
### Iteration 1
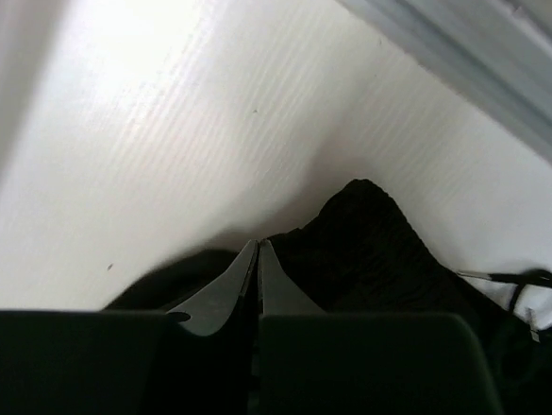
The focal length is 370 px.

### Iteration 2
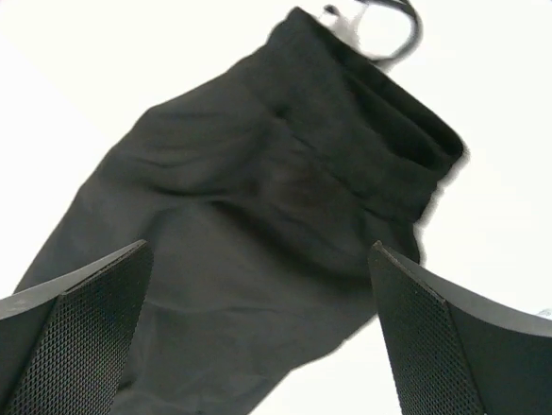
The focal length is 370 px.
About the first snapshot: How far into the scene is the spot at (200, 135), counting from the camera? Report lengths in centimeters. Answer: 18.8
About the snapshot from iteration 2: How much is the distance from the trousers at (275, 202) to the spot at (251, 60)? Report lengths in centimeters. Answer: 9.6
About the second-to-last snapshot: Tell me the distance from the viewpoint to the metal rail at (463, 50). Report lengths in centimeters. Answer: 17.1
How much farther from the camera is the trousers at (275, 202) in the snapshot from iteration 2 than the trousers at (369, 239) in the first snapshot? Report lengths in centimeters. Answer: 6.7
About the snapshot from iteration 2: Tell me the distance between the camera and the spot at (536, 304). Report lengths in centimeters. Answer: 27.0
